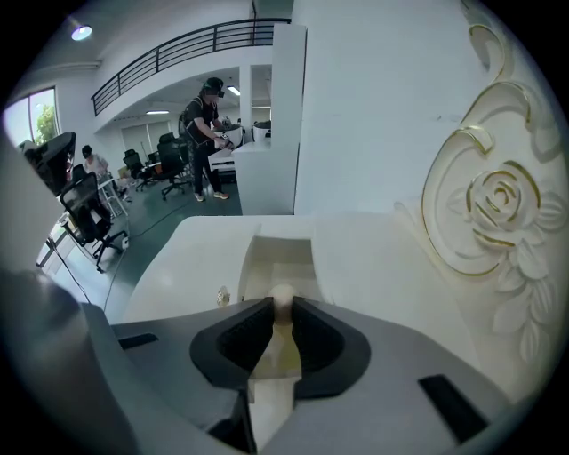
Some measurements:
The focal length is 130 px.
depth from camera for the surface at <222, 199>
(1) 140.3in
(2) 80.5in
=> (2)
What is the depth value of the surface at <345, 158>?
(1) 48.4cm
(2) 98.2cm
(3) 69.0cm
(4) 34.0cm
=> (4)
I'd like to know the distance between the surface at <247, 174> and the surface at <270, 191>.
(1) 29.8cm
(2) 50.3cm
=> (1)
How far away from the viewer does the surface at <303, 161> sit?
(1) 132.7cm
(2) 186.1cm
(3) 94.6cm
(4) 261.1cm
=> (3)
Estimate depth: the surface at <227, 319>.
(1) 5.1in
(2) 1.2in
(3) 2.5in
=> (3)
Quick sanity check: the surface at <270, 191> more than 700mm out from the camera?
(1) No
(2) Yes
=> (2)
